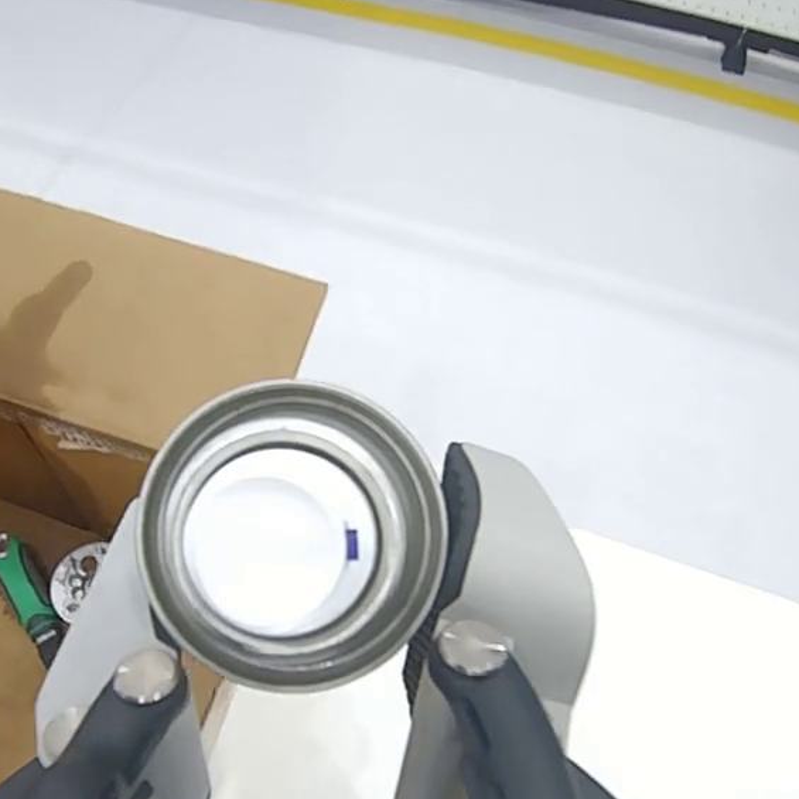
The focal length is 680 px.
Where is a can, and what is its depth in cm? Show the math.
Position in the image: (290, 542)
Endpoints: (292, 381), (292, 689)
Apparent size = 689 - 381 = 308 px
Physical size ≈ 4.3 cm
Depth = focal length * physical size / apparent size = 680 * 4.3 / 308 = 9.5 cm
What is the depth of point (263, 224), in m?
1.50
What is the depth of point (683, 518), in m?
1.20
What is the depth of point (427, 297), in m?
1.43
